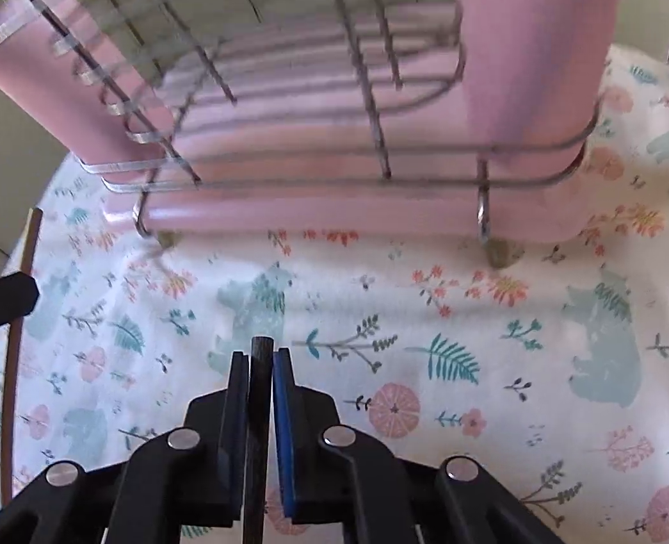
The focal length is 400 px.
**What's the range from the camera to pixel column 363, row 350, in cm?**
16.4 centimetres.

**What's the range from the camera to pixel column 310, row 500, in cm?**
6.7 centimetres.

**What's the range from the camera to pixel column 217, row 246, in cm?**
20.9 centimetres.

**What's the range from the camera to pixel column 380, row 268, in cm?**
18.0 centimetres.

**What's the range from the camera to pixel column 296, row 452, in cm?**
7.7 centimetres.

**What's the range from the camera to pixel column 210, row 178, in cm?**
18.3 centimetres.

